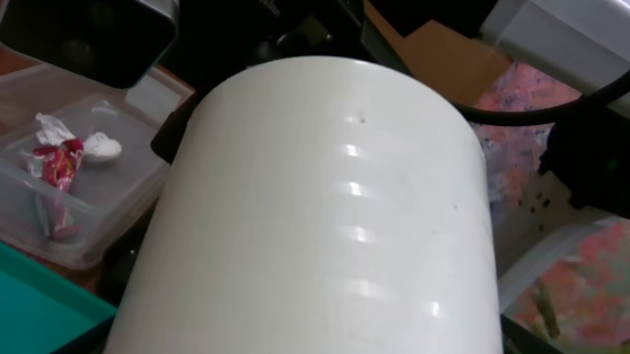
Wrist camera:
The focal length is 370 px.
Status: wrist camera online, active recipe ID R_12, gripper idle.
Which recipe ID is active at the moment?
The active recipe ID is R_12.
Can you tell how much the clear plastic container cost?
No, I can't tell its price.
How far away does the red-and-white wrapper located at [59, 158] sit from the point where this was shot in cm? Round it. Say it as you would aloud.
forty-four centimetres
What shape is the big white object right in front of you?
Roughly cylindrical, with a rounded top edge.
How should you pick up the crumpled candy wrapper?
Pinch it gently from above and lift it straight up so you don't bump the sides of the container.
